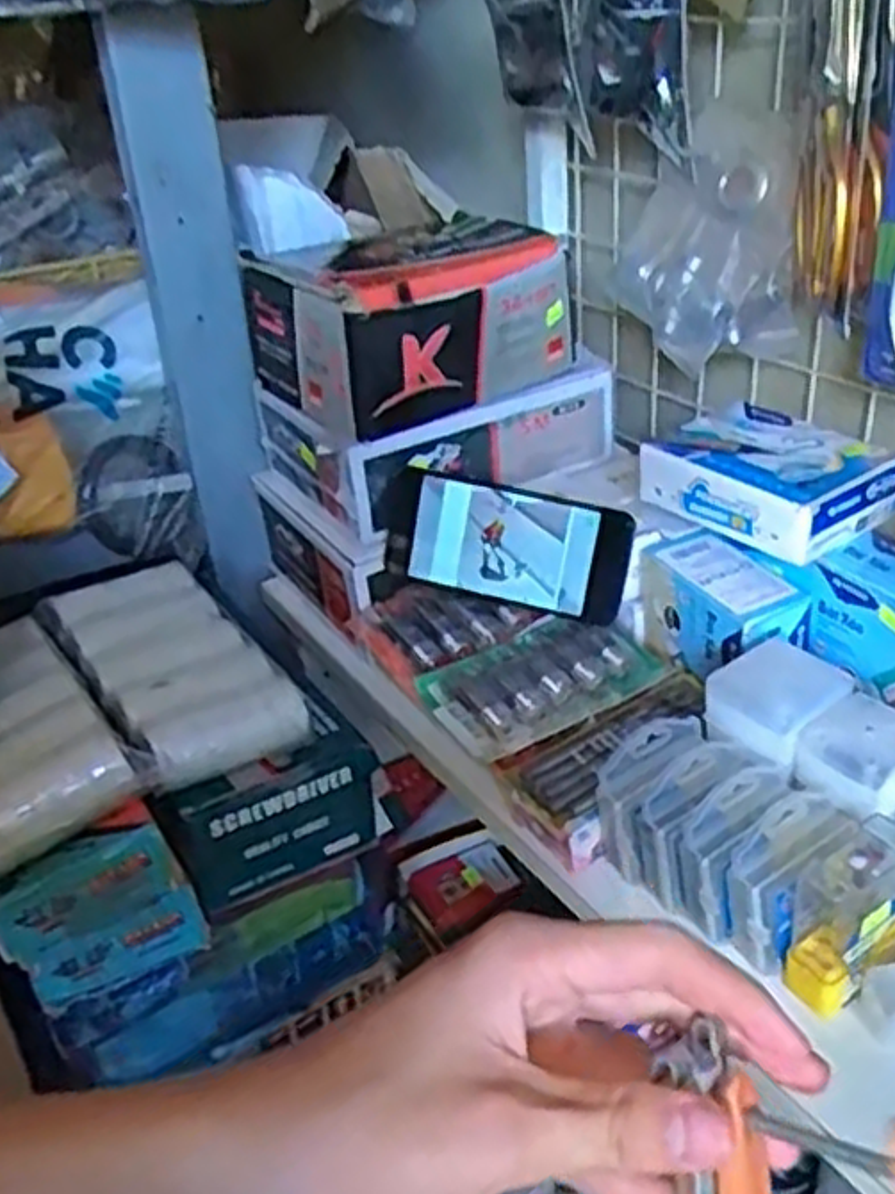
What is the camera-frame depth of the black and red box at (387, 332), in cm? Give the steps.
Edge pixels: (251, 357), (569, 302)
Real size across the line of sight ≈ 22.4 cm
Size in pixels = √((569 - 251)² + (357 - 302)²) = 323 px
Focal length ≈ 1080 px
Distance from the camera = focal length × real size / size in pixels = 1080 × 22.4 / 323 = 74.9 cm
